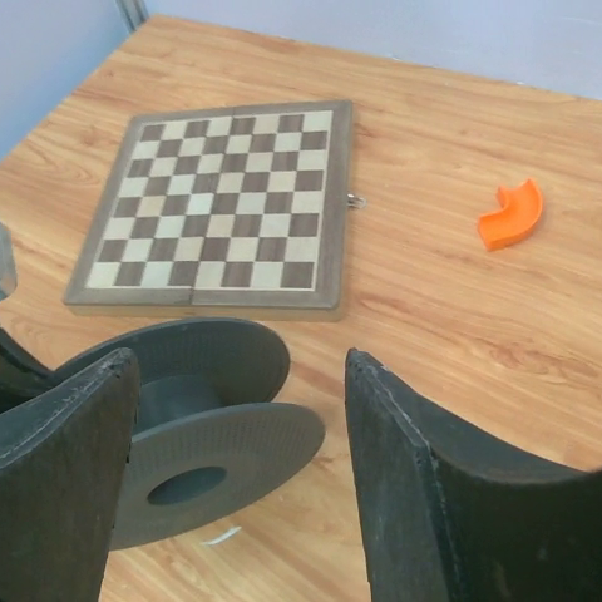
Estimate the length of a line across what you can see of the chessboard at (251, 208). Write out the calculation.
True size ≈ 28.6 cm
Endpoints: (98, 205), (346, 211)
Size in the image = sqrt((346 - 98)^2 + (211 - 205)^2) = 248 px
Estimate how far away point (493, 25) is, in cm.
59.4
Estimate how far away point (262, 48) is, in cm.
76.6
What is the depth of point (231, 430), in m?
0.31
